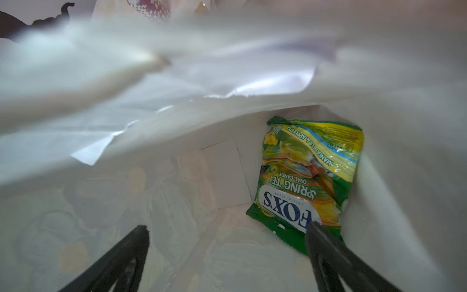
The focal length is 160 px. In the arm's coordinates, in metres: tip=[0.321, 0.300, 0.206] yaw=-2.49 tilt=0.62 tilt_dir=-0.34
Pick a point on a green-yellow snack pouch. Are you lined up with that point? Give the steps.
Green-yellow snack pouch: at (310, 151)
Spot straight below the gripper: (263, 179)
Offset right in the image ≈ 0.059 m
Offset up in the image ≈ 0.041 m
Image right, in the arm's axes = (cos(yaw), sin(yaw)) = (cos(-2.49), sin(-2.49)) = (-0.795, -0.606)
Image up, in the arm's axes = (-sin(yaw), cos(yaw)) = (0.606, -0.795)
Move = offset right × image right + offset up × image up = 0.059 × (-0.795, -0.606) + 0.041 × (0.606, -0.795) = (-0.022, -0.068) m
Target = tip + move = (0.321, 0.300) + (-0.022, -0.068) = (0.299, 0.232) m
Distance to move = √((-0.022)² + (-0.068)²) = 0.071 m
Lined up (within 0.02 m)? 0.071 ≥ 0.02, so no
